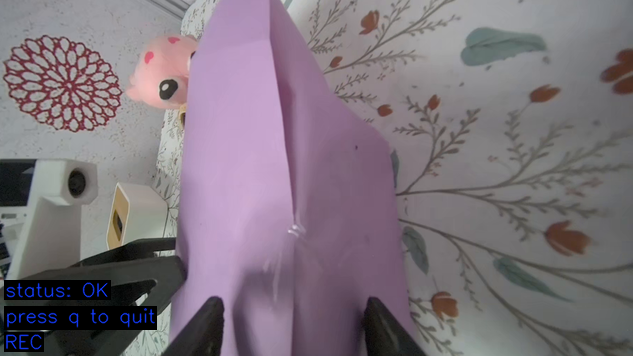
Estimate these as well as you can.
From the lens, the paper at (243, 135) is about 104 millimetres away.
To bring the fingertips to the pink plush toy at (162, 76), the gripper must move 169 millimetres to the left, 57 millimetres up and 271 millimetres forward.
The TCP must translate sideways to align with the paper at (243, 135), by 21 millimetres to the left.
